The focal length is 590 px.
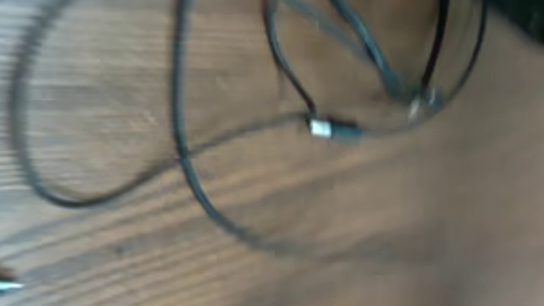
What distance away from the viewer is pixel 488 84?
0.448 m

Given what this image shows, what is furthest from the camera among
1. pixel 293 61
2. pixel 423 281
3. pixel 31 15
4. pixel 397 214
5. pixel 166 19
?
pixel 423 281

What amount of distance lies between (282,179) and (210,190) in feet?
0.164

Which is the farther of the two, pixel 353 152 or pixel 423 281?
pixel 423 281

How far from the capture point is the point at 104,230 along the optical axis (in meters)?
0.280

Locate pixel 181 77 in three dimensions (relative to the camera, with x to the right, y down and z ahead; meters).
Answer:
(-0.045, -0.036, 0.286)

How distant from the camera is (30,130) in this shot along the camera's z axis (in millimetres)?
244

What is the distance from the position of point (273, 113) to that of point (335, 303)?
0.152 m

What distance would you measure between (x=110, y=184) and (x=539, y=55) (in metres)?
0.344

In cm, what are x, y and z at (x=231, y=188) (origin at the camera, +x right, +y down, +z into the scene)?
(-2.3, 2.0, 32.5)

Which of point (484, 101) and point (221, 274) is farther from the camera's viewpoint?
point (484, 101)

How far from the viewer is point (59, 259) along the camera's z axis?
26.8 cm

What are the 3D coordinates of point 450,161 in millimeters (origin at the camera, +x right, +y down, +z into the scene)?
(122, 7, 444)

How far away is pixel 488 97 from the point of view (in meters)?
0.452

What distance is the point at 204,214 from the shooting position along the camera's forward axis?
317 millimetres

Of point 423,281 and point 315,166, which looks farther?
point 423,281

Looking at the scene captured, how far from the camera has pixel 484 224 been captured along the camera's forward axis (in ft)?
1.632

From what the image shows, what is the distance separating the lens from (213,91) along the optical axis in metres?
0.301

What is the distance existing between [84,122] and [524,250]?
0.428m

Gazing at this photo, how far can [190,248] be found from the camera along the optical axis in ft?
1.041

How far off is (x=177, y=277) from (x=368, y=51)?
0.170 metres

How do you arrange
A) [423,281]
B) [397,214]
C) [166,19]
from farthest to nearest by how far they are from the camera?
[423,281] > [397,214] > [166,19]
